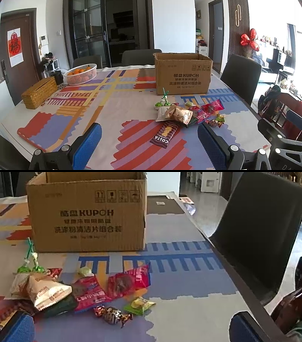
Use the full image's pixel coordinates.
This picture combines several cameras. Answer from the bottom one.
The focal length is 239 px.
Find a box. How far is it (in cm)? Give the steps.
Pixel: (87, 210)
Edges: (29, 211), (147, 208)
Size in the image = sqrt((147 - 29)^2 + (211 - 208)^2) = 118 px
Actual size: about 23.1 cm
Depth = focal length * actual size / size in the image = 239 * 23.1 / 118 = 46.8 cm
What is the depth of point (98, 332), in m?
0.30
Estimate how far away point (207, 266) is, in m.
0.45
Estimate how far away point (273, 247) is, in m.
0.70
